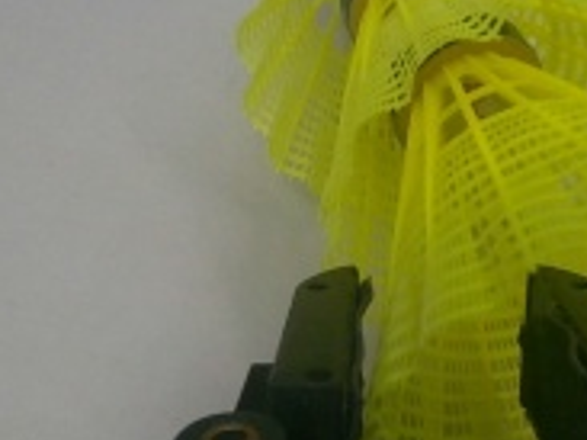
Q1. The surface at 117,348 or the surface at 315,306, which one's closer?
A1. The surface at 315,306.

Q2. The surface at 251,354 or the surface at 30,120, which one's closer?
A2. The surface at 251,354.

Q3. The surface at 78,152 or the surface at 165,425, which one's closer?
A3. The surface at 165,425.

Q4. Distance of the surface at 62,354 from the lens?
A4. 12.1 cm or so.

